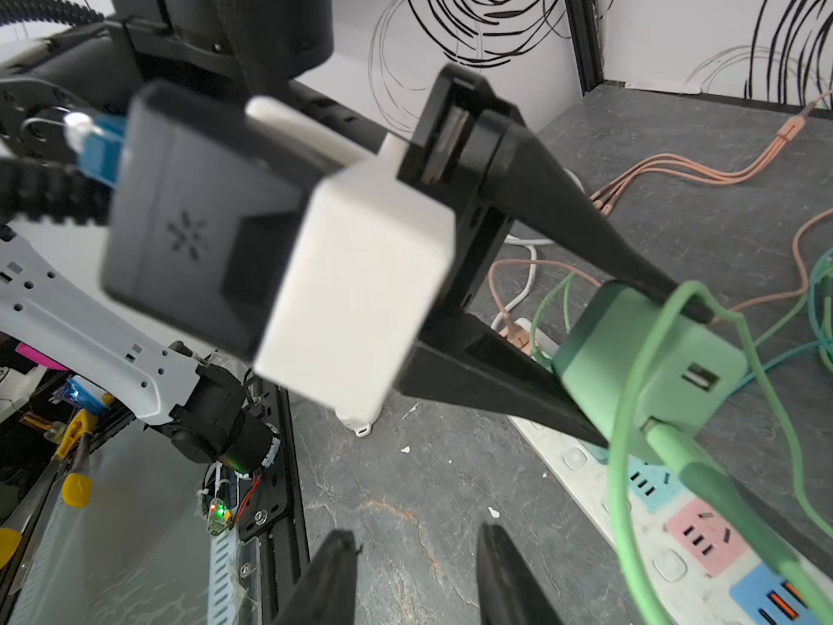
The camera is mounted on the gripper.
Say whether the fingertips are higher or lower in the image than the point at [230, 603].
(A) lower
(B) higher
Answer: B
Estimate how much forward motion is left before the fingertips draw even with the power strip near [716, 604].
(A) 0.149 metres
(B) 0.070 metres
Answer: B
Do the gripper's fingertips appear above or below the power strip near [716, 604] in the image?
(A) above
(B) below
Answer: A
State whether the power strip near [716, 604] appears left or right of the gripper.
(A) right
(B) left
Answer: A
